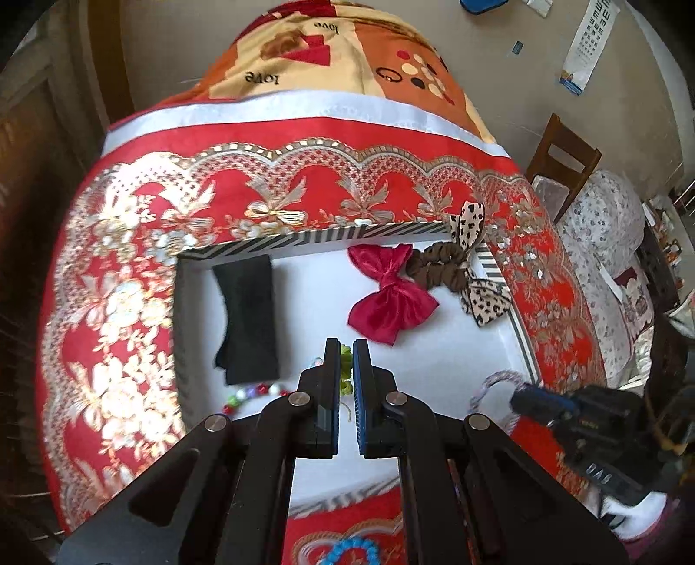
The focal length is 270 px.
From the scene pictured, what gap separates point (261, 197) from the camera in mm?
284

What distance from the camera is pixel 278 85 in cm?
29.7

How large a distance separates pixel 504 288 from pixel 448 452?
0.25 m

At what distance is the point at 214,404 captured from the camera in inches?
7.26

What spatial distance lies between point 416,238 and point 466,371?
15.7 cm

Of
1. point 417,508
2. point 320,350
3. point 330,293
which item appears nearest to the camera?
point 417,508

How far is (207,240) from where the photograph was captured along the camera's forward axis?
0.26m

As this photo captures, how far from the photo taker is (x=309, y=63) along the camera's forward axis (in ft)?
1.00

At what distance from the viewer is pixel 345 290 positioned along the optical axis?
0.26 meters

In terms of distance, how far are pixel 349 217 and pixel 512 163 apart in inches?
14.95

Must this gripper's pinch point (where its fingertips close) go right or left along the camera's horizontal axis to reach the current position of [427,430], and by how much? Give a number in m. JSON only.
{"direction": "right", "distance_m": 0.024}

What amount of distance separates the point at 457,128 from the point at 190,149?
1.353 ft

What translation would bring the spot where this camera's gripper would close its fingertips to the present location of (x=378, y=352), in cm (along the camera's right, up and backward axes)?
(3.2, -2.7, -10.7)

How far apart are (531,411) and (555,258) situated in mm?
371

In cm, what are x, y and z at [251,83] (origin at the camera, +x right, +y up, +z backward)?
(-13.3, 29.0, -28.8)

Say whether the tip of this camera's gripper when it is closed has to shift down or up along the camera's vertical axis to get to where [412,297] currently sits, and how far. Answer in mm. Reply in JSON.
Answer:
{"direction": "up", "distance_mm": 24}

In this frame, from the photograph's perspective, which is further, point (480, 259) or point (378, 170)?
point (378, 170)

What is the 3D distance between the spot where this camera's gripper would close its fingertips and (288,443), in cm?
7.0

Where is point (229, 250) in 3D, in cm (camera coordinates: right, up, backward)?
(-10.3, 3.1, -22.5)

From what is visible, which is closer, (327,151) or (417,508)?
(417,508)

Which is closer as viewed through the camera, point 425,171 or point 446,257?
point 446,257

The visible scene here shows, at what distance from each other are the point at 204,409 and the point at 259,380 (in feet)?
0.18

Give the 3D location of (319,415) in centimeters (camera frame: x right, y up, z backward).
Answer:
(-0.8, -4.2, -7.8)

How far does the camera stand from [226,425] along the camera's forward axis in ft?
0.21

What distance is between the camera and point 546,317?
309mm

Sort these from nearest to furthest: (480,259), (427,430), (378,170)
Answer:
(427,430) < (480,259) < (378,170)

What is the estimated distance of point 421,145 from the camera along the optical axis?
34.8cm
